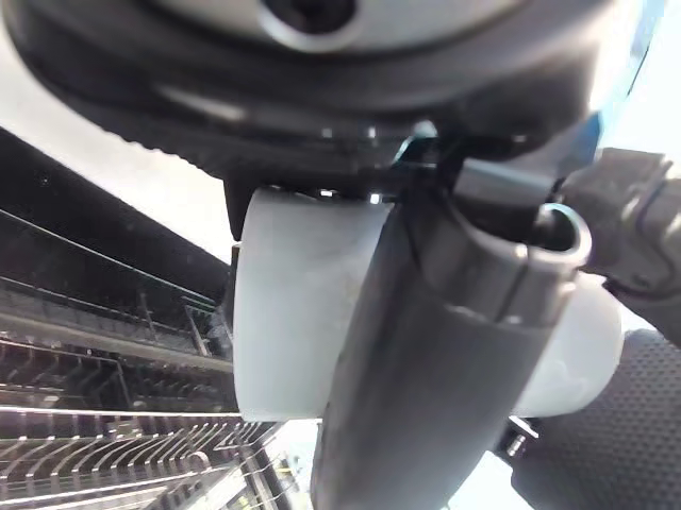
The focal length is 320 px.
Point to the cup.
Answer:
(285,320)

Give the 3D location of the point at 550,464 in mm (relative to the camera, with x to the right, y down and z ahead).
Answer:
(83, 84, 137)

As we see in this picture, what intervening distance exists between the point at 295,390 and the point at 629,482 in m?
0.131

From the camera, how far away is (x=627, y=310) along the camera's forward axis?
10.4cm

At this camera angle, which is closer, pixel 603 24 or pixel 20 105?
pixel 603 24

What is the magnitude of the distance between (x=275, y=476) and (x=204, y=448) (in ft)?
0.559

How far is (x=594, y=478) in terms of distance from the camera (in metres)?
0.125

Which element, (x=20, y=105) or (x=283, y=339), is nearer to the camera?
(x=283, y=339)

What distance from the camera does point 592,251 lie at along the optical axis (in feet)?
0.334

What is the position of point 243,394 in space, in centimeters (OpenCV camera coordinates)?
(-2.9, 3.3, 8.5)

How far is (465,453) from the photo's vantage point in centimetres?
6.6

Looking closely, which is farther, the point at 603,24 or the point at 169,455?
the point at 169,455

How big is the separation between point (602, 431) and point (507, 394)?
4.18 inches

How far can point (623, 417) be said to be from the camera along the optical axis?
12.6 cm

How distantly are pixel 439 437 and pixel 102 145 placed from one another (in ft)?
0.551

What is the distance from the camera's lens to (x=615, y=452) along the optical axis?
0.405 feet

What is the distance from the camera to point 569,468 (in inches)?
5.21

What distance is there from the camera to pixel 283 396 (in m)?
0.085
